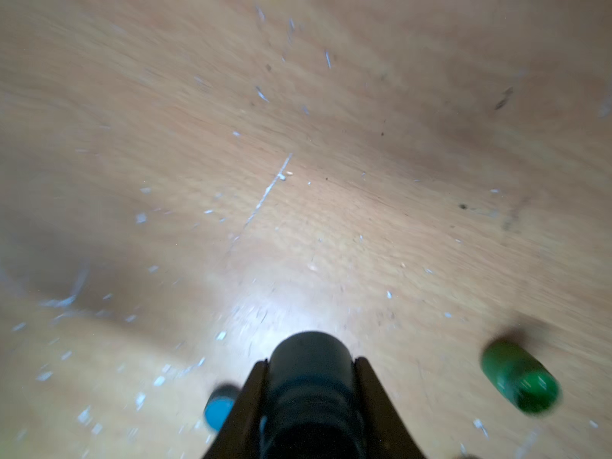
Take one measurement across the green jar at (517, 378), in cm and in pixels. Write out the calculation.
Physical span: about 3.1 cm
Edges: (502, 394), (536, 360)
Span in the image = sqrt((536 - 502)^2 + (394 - 360)^2) = 48 px
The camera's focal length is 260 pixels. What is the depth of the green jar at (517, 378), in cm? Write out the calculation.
Distance from the camera = focal length * physical span / span in the image = 260 * 3.1 / 48 = 16.8 cm
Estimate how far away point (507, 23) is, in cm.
16.6
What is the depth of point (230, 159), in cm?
18.8
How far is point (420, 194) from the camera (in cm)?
18.4
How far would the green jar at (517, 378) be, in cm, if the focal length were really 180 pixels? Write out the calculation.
Distance from the camera = focal length * physical span / span in the image = 180 * 3.1 / 48 = 11.6 cm
